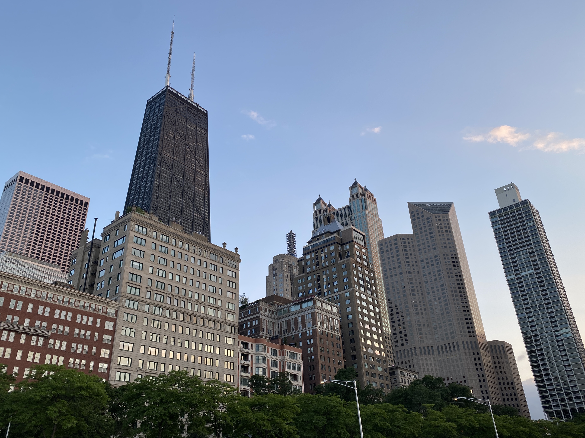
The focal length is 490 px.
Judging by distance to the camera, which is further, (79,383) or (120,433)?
(120,433)

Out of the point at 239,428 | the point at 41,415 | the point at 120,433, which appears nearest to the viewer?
the point at 41,415

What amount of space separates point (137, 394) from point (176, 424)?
24.9ft

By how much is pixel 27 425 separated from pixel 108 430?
18.8m

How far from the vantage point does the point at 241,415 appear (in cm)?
6271

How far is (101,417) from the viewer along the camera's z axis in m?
69.6

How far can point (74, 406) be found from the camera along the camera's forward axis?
187 feet

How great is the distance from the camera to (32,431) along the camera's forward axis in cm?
5975

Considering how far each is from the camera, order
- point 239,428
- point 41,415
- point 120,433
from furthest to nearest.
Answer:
point 120,433 → point 239,428 → point 41,415

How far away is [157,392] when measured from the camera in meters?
60.0

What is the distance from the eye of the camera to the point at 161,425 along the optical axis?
58.6m

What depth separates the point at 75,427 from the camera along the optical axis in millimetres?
58435

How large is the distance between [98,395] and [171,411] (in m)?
9.72

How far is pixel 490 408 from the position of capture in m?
73.9

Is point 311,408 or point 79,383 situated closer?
point 79,383

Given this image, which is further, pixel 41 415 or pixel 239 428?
pixel 239 428

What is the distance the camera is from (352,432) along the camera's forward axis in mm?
74035

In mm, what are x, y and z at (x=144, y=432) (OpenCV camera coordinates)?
(-17933, 25861, 59181)

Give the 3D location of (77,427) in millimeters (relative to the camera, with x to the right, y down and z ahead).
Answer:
(-25908, 25134, 59093)

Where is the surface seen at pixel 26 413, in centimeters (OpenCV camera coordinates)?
(-2919, 2141, 5382)

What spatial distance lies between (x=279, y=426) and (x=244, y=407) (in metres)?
5.41

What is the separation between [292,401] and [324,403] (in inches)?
276

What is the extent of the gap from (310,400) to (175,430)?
75.1 ft
